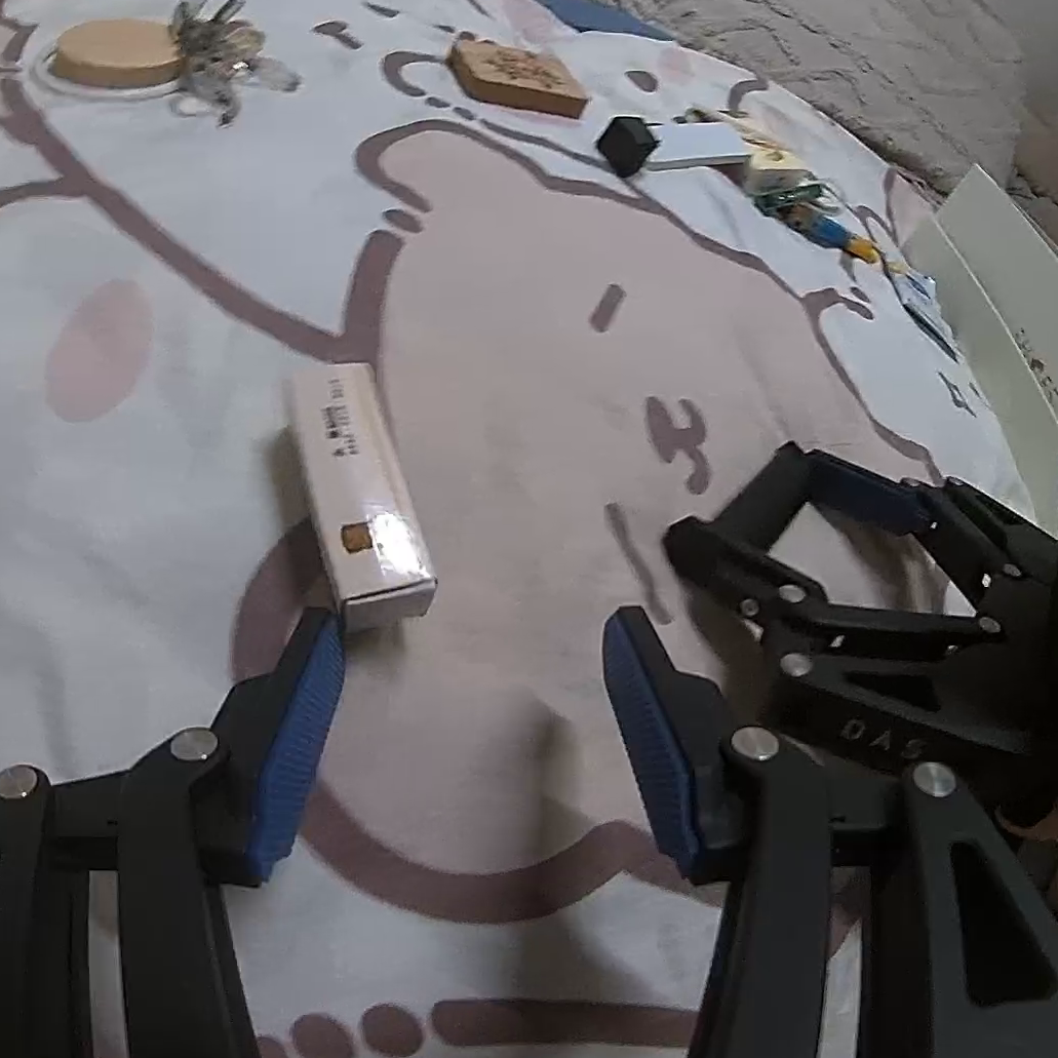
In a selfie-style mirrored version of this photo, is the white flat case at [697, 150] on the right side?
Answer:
no
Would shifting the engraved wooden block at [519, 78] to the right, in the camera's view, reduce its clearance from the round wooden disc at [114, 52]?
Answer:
no
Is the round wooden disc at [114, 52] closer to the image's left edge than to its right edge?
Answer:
yes
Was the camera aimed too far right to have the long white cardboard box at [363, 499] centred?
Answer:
yes
